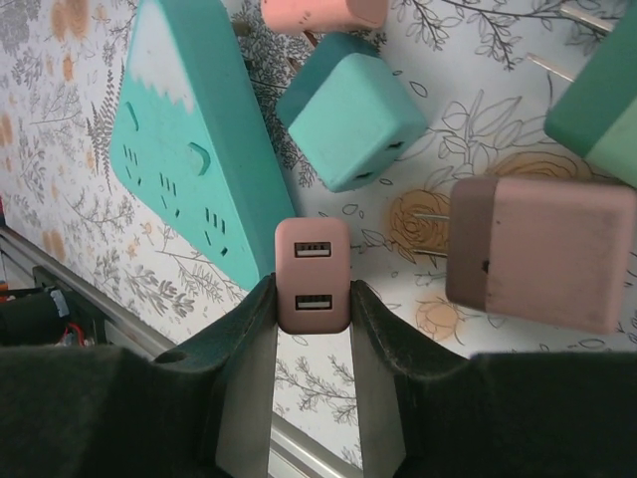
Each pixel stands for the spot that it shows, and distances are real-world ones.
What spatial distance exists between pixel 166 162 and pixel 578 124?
6.86 inches

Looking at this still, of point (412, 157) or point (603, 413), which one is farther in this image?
point (412, 157)

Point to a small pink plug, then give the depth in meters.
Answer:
[313, 274], 0.133 meters

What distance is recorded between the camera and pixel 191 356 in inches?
2.98

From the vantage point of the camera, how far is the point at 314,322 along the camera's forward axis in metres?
0.133

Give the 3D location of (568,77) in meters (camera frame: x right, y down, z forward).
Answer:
(0.074, -0.048, 0.115)

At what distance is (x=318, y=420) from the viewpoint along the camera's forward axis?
217 millimetres

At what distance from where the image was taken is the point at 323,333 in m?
0.135

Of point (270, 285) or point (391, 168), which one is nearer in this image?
point (270, 285)

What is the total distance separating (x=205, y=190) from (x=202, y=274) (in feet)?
0.327

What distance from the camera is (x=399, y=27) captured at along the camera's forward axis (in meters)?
0.146

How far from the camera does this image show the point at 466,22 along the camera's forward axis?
0.130m

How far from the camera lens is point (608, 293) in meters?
0.097

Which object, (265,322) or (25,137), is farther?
(25,137)

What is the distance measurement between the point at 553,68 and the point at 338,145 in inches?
2.79

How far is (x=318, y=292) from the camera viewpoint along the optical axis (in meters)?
0.132

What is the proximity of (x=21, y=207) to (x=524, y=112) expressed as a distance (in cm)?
62.1

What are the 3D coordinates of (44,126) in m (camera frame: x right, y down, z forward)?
(-0.293, -0.117, 0.411)
